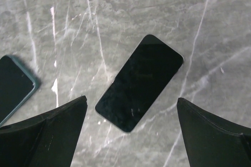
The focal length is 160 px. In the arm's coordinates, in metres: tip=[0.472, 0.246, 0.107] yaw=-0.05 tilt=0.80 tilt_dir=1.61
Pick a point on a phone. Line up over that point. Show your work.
Phone: at (139, 81)
Spot straight below the gripper: (139, 88)
Offset right in the picture ≈ 0.000 m
Offset up in the picture ≈ 0.011 m
Picture right, in the arm's axes = (cos(yaw), sin(yaw)) = (cos(-0.05), sin(-0.05)) = (0.999, -0.050)
Picture up, in the arm's axes = (-sin(yaw), cos(yaw)) = (0.050, 0.999)
Move = offset right × picture right + offset up × picture up = 0.000 × (0.999, -0.050) + 0.011 × (0.050, 0.999) = (0.001, 0.011) m
New position = tip + move = (0.472, 0.246) + (0.001, 0.011) = (0.473, 0.257) m
Distance to move = √(0.001² + 0.011²) = 0.011 m
Already lined up (within 0.02 m)? 0.011 < 0.02, so yes
